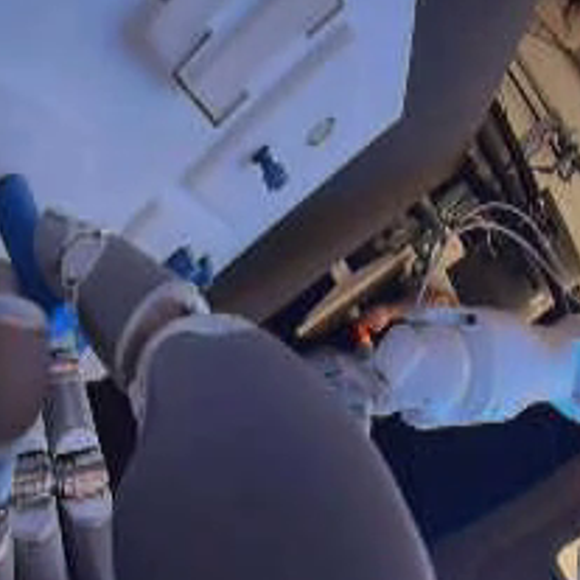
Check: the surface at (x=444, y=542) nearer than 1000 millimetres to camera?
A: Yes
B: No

B: No

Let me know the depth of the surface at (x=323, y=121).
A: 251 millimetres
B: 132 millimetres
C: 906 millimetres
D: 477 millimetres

A: 251 millimetres

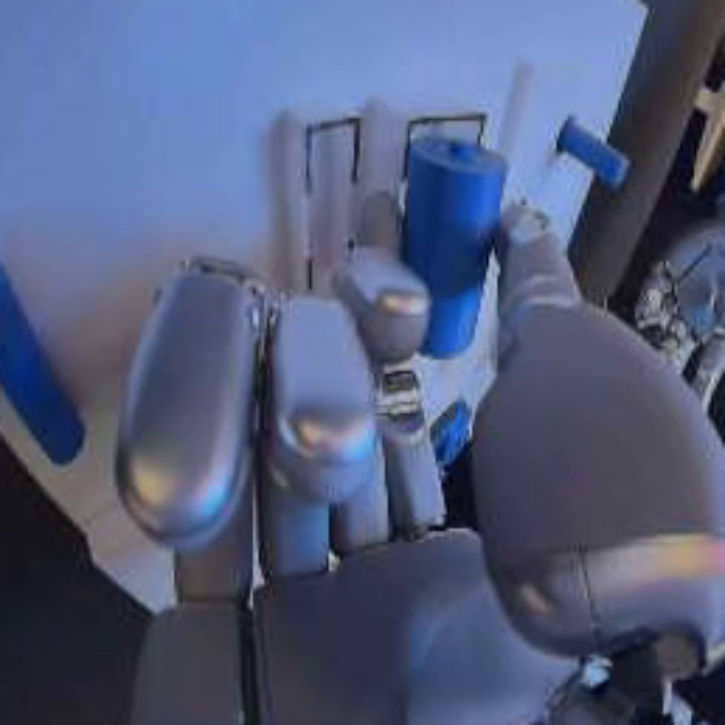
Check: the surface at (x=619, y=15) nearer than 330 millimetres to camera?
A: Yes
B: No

A: Yes

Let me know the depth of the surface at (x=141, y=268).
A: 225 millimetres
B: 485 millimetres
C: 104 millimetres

C: 104 millimetres

